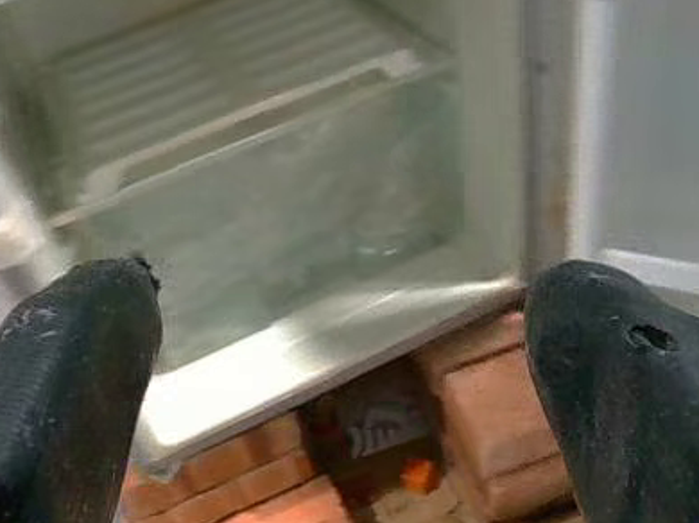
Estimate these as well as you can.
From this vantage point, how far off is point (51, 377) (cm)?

Approximately 6.4 centimeters

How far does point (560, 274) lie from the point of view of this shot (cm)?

Approximately 9.3 centimeters

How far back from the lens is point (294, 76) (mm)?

Approximately 616 millimeters

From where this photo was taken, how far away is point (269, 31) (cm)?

Approximately 70.0 centimeters

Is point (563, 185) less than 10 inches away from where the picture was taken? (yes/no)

No

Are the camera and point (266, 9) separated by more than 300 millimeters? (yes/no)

Yes

